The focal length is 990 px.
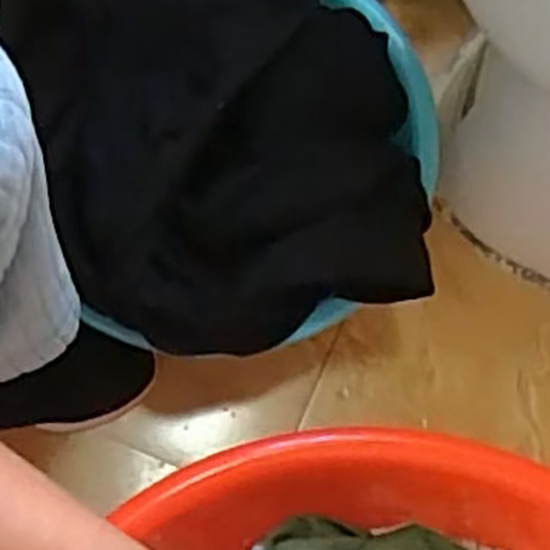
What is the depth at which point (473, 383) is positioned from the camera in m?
0.843

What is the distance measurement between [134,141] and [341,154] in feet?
0.477

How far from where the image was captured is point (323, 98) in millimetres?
736

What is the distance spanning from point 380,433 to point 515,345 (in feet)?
0.796

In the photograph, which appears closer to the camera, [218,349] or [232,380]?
[218,349]

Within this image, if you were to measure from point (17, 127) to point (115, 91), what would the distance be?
0.288 m

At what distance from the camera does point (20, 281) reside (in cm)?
51.2

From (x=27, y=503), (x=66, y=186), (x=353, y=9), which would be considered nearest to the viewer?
(x=27, y=503)

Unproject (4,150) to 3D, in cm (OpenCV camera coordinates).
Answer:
(-10.5, -4.9, 38.4)

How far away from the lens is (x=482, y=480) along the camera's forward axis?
0.665 metres

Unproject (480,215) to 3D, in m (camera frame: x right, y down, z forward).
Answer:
(0.171, -0.048, 0.867)

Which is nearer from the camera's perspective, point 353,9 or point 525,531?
point 525,531

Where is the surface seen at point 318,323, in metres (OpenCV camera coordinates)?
(0.032, 0.036, 0.742)

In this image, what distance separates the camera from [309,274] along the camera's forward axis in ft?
2.281

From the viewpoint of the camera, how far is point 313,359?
0.846 meters

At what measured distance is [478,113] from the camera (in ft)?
2.650

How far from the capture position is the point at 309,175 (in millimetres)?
702

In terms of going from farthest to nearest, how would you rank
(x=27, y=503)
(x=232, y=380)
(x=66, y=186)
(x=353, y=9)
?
(x=232, y=380) > (x=353, y=9) > (x=66, y=186) > (x=27, y=503)

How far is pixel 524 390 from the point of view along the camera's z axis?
84.6 cm

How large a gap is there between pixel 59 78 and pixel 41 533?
37.0 centimetres

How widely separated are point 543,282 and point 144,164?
38.5 cm

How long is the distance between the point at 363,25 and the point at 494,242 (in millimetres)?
224

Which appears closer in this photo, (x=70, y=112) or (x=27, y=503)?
(x=27, y=503)
